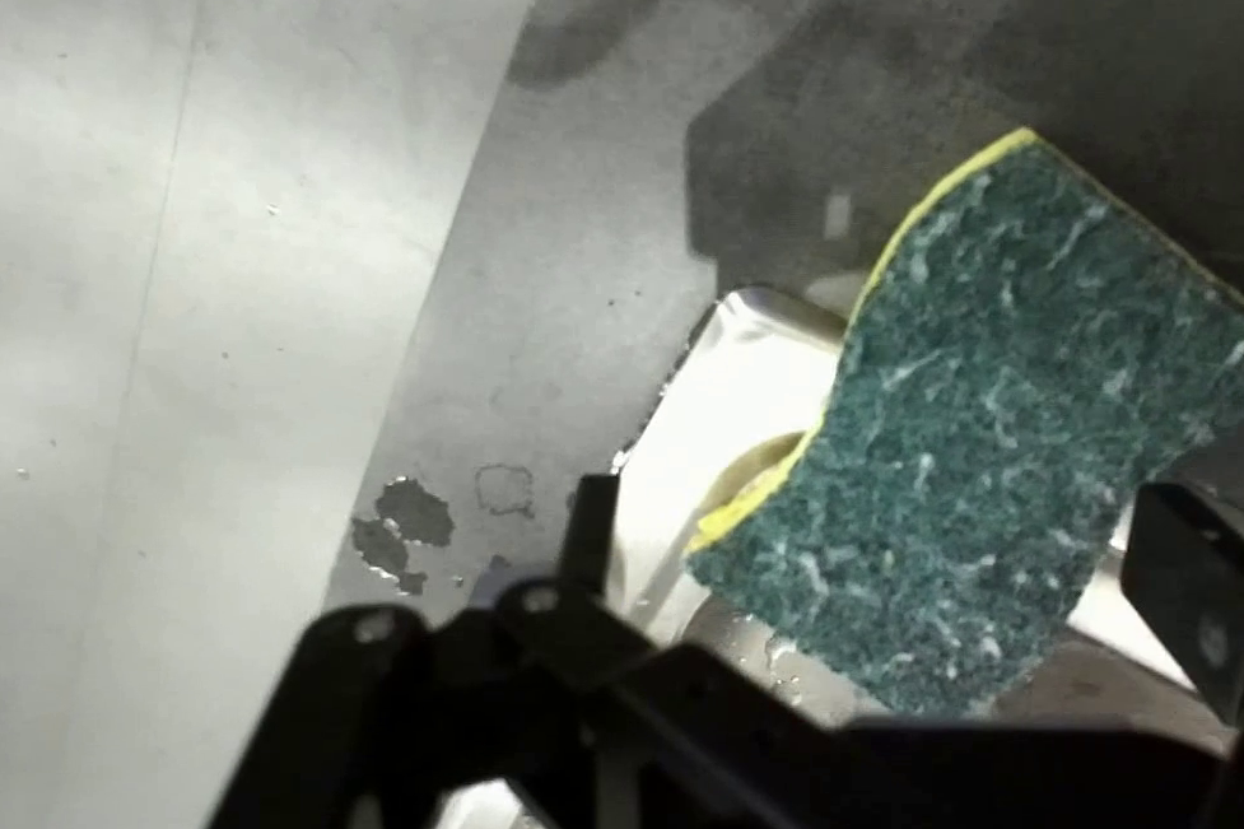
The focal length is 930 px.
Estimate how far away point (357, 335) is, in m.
1.24
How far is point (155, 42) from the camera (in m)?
1.11
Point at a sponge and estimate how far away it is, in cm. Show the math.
Position in the image: (988, 442)
Endpoints: (827, 665), (1163, 235)
Span in pixels = sqrt((1163 - 827)**2 + (665 - 235)**2) = 546 px
Physical span ~ 10.6 cm
Distance = focal length * physical span / span in pixels = 930 * 10.6 / 546 = 18.1 cm
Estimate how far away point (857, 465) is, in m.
0.18
